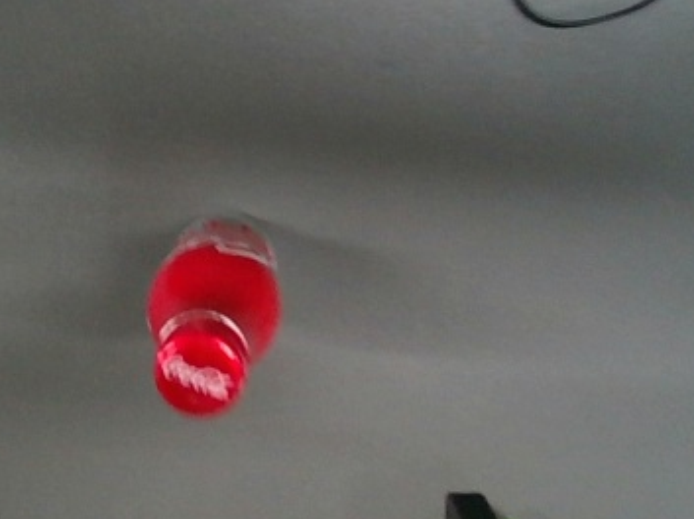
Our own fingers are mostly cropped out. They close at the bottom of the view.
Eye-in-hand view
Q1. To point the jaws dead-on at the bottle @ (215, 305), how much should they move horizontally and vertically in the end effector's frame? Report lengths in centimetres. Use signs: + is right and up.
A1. [-0.6, 2.2]

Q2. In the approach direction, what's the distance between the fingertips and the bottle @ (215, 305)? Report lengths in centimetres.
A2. 9.9

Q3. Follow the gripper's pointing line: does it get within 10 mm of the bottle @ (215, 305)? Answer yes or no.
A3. No.

